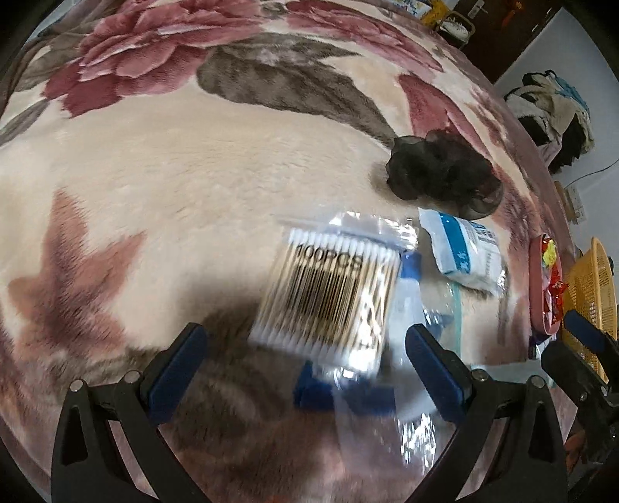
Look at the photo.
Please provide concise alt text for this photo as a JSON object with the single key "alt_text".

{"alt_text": "A robotic gripper's view of a clear packet of cotton swabs and other small items lying on a flower-patterned fabric."}

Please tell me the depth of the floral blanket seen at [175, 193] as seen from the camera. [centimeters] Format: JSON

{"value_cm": 13.8}

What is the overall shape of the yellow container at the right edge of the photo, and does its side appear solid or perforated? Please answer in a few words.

Rounded, with perforated sides

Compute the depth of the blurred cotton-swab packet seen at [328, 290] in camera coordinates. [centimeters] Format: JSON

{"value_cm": 12.3}

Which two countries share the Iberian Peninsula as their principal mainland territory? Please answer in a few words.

Spain and Portugal

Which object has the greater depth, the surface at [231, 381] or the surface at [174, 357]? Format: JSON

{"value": "surface at [231, 381]"}

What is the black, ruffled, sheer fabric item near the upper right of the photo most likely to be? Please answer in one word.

Scrunchie

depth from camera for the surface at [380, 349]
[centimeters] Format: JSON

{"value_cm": 11.8}

